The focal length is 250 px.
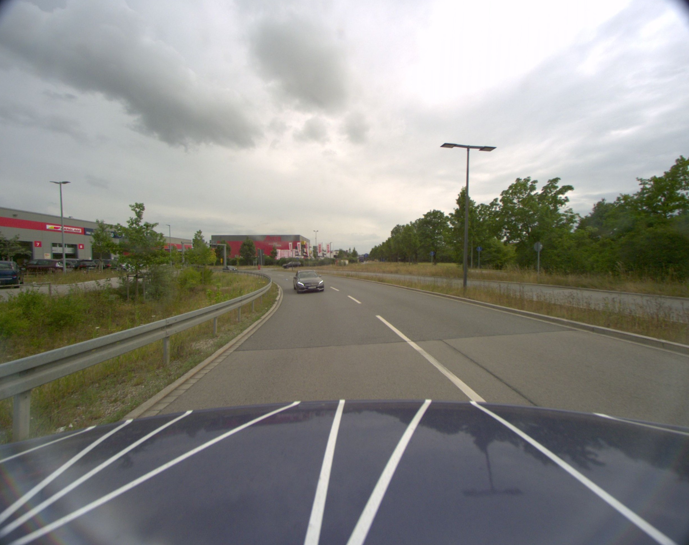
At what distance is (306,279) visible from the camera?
16.8m

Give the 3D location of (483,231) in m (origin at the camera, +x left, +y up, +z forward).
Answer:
(-18.99, 5.53, 34.72)

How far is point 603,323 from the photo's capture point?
5834 mm

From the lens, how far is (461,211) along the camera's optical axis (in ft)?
73.6

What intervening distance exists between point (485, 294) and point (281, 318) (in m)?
8.46

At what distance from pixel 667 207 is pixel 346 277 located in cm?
2345

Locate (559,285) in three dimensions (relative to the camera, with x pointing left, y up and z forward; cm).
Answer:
(-1145, -67, 1363)

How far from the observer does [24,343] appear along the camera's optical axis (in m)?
9.28

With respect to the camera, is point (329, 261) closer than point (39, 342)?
No

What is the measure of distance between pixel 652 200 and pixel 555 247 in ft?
19.4

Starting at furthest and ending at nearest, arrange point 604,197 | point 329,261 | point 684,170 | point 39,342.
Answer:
point 329,261 > point 604,197 > point 684,170 > point 39,342

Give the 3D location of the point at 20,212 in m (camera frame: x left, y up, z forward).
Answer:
(36.98, 6.81, 28.91)

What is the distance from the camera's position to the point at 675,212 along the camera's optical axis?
16.4 meters

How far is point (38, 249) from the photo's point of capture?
30625mm

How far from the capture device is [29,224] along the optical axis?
29740 millimetres

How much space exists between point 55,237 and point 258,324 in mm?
42236

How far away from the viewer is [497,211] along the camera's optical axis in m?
22.6

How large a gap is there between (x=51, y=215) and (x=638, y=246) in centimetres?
5604

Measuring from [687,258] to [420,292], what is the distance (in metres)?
12.0

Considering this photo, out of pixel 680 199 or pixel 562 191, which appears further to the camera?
pixel 562 191

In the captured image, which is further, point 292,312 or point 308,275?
point 308,275

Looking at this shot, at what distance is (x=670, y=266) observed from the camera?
40.9ft

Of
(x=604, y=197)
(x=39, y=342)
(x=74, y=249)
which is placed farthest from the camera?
(x=604, y=197)
